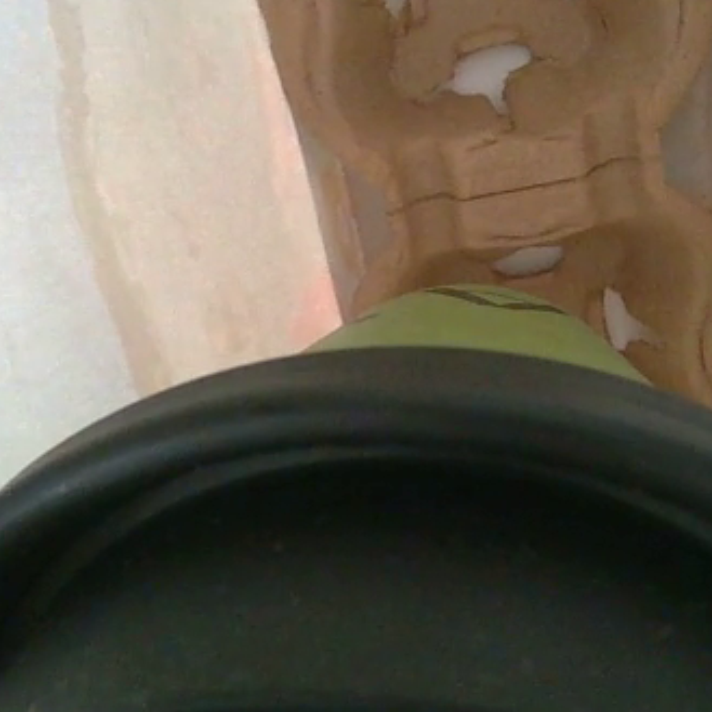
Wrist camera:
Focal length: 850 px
By the rule that equal-sized things look smaller with distance, which of two equal-sized objects at these positions would seem smallest, the black lid located at (449, 596) or the brown cardboard cup carrier located at (490, 76)?
the brown cardboard cup carrier

Suppose the right side of the image were blacked out. Would the brown cardboard cup carrier located at (490, 76) be hidden?
yes

Suppose you list the objects from nearest to farthest relative to the camera. Is the brown cardboard cup carrier located at (490, 76) listed earlier than the black lid located at (449, 596)?
no

